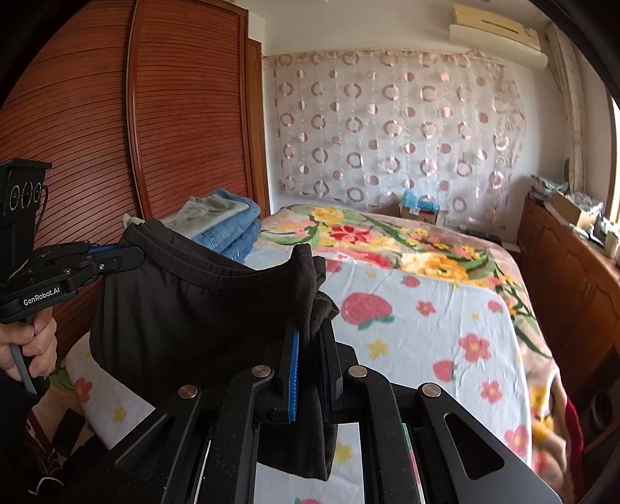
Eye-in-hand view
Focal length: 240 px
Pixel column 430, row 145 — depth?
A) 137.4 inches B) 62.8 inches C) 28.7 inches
B)
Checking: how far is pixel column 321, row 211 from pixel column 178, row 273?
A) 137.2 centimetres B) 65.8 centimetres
A)
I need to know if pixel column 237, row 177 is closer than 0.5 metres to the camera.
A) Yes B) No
B)
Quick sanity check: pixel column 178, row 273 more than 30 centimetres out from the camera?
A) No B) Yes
A)
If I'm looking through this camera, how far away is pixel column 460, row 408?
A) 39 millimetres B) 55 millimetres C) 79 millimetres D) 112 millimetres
B)
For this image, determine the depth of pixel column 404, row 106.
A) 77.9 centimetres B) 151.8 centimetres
B)
